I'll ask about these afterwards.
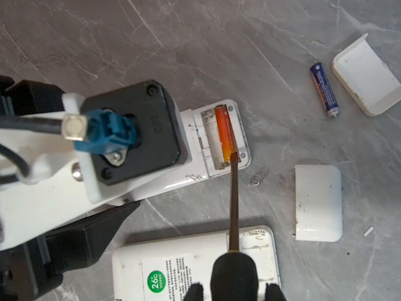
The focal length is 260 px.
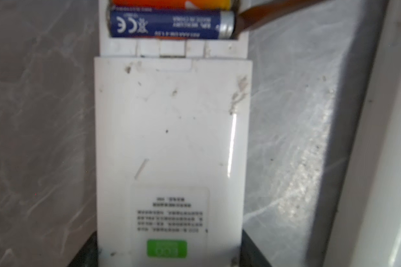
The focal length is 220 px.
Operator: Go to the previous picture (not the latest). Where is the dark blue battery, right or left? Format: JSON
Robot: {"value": "right"}
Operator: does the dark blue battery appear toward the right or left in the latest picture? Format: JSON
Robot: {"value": "left"}
